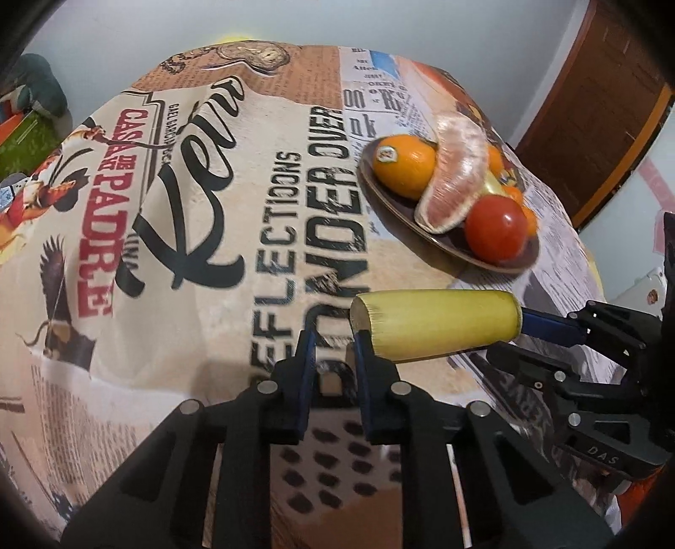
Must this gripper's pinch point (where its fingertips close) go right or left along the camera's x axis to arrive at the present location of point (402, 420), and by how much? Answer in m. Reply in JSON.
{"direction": "right", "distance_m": 0.020}

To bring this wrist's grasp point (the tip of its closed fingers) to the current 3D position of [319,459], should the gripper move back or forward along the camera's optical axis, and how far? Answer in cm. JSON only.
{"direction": "back", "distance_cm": 3.4}

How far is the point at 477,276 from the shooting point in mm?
180

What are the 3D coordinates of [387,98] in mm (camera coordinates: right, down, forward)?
(73, -258, 319)

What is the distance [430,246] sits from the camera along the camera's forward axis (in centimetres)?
18.5

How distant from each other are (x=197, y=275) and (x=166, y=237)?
0.036 m

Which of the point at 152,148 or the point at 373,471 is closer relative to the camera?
the point at 373,471

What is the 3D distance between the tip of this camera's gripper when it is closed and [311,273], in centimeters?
4.4

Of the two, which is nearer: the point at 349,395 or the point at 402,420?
the point at 402,420

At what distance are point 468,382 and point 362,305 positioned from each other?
8.8 cm

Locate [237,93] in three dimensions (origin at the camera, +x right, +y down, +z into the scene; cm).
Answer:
(-11.5, -20.4, 22.8)

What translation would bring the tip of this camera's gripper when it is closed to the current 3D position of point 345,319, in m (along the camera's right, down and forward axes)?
(0.004, -0.008, 0.014)

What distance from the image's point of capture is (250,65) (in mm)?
270

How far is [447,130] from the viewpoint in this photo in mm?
164

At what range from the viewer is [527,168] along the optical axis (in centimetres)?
156.4

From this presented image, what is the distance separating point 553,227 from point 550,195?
9.6 centimetres

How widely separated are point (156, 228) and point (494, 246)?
0.220 m

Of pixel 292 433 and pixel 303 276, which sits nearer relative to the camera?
pixel 292 433

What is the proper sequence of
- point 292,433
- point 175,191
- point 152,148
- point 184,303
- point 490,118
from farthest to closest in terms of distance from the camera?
1. point 490,118
2. point 152,148
3. point 175,191
4. point 184,303
5. point 292,433

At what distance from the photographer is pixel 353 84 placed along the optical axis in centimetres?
33.4

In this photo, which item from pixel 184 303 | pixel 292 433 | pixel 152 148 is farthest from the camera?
pixel 152 148

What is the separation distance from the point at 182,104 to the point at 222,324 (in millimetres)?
274

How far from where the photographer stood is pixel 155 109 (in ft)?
0.673

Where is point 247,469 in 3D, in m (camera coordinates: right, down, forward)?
(-0.021, 0.046, 0.045)

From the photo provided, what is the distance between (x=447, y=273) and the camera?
177 mm

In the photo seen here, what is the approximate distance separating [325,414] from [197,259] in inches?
4.57

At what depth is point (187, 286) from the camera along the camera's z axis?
0.440 ft
